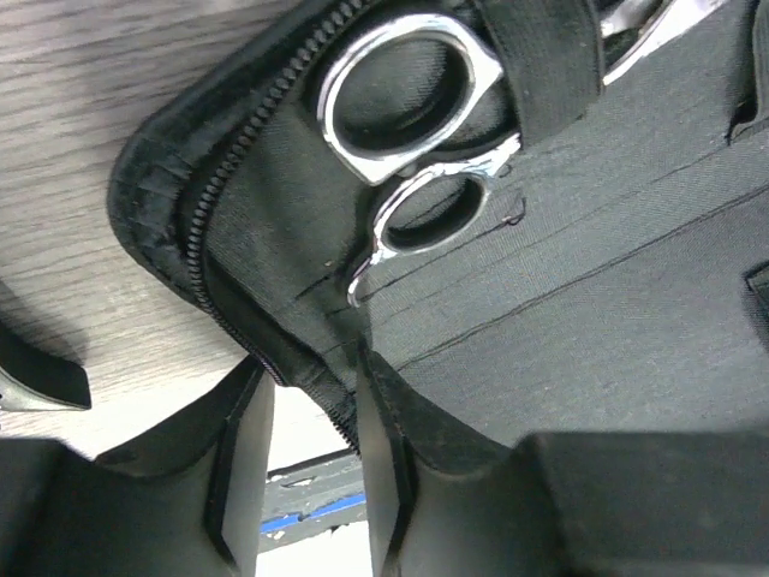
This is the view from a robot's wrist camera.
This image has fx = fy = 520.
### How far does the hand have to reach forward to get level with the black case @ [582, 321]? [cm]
2.5 cm

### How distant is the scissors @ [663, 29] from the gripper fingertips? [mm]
110 mm

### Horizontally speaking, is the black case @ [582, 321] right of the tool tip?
Yes

